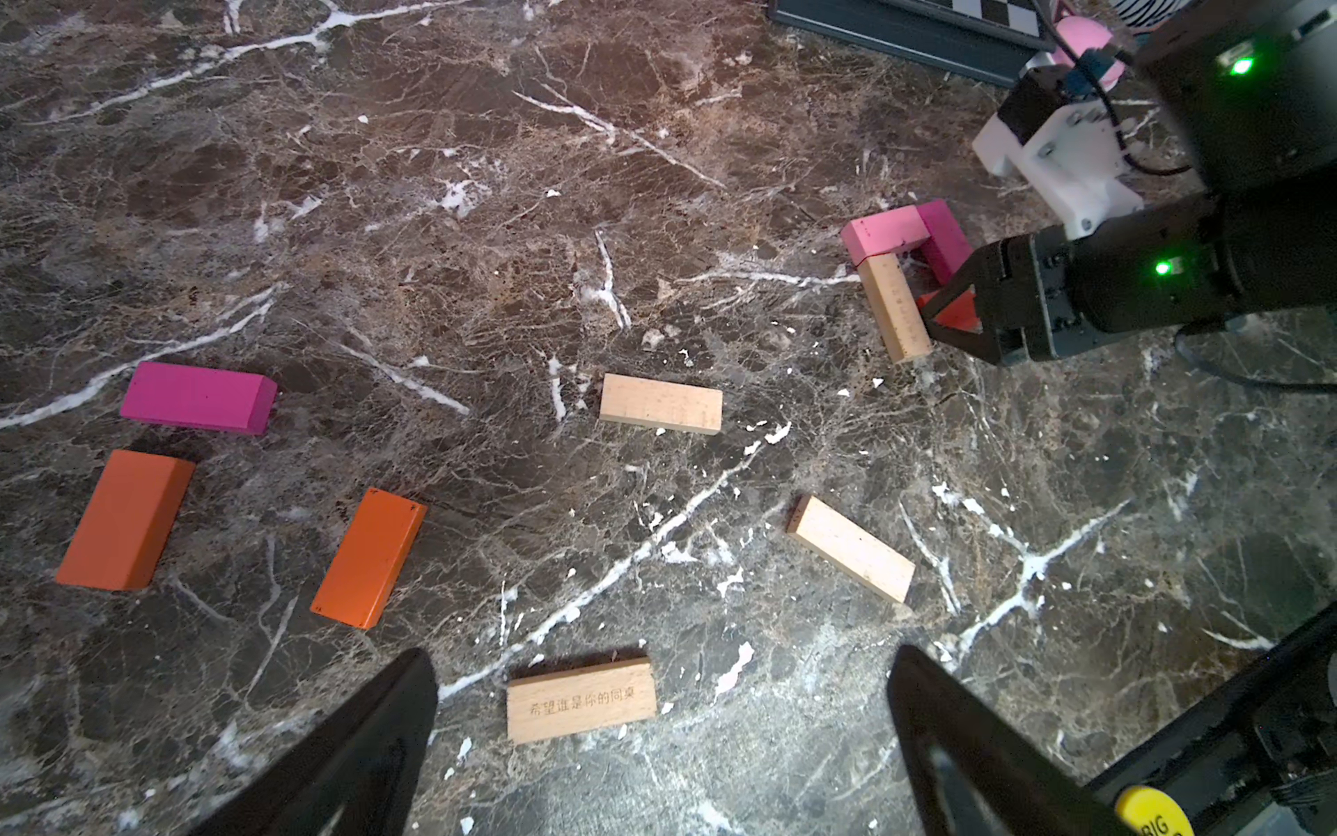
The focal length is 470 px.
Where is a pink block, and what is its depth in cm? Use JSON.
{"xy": [178, 396], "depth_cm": 24.4}
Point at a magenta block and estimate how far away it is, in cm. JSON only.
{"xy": [949, 248], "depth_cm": 35.7}
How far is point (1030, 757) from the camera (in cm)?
6.5
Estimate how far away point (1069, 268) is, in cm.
25.2
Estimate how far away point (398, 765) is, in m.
0.08
